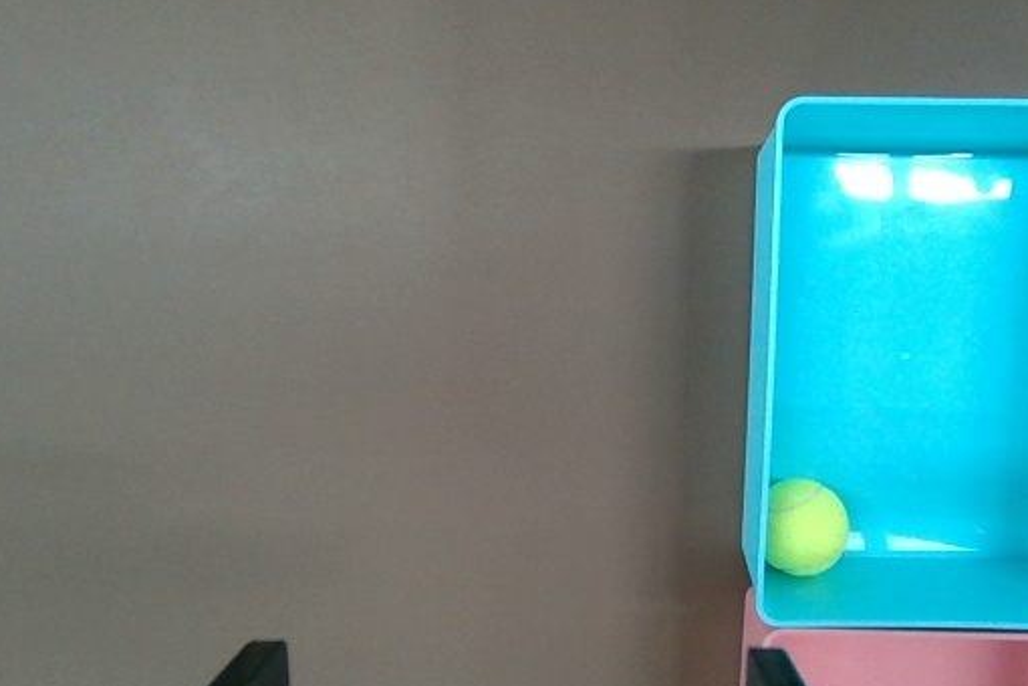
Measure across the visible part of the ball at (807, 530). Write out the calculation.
Actual size ≈ 6.6 cm
Edges: (807, 479), (807, 576)
Size in the image = 576 - 479 = 97 px
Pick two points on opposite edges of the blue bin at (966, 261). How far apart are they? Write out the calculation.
Actual size ≈ 32.3 cm
Edges: (958, 627), (977, 98)
Size in the image = √((977 - 958)² + (627 - 98)²) = 529 px
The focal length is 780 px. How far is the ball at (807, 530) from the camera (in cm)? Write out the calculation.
Distance = focal length × actual size / size in the image = 780 × 6.6 / 97 = 53.1 cm
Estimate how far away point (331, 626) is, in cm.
60.1
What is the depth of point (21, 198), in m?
0.567
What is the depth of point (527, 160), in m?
0.556
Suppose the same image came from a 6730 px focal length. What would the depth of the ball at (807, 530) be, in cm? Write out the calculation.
Distance = focal length × actual size / size in the image = 6730 × 6.6 / 97 = 457.9 cm
